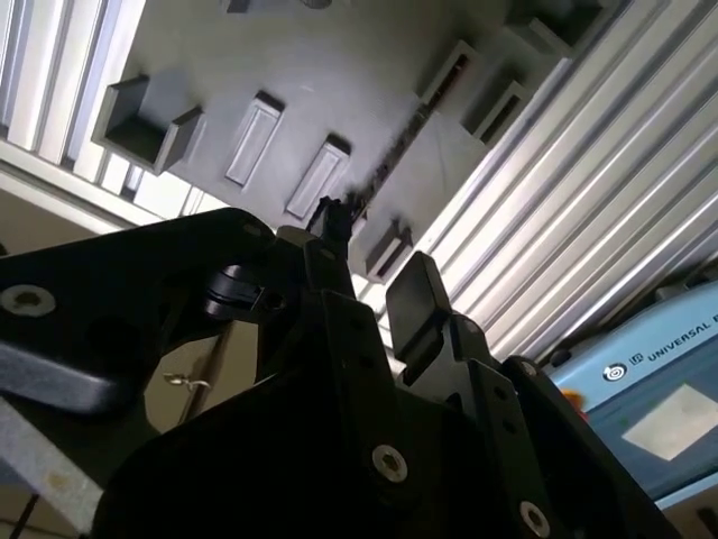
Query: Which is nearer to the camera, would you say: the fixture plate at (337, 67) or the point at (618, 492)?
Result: the point at (618, 492)
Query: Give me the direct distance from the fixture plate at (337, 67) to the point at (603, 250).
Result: about 0.225 meters
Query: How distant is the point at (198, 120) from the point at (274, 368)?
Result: about 0.213 meters
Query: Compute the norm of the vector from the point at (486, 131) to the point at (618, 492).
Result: about 0.210 meters
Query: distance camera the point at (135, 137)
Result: about 0.251 meters
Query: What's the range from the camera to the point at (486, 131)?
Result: about 0.252 meters
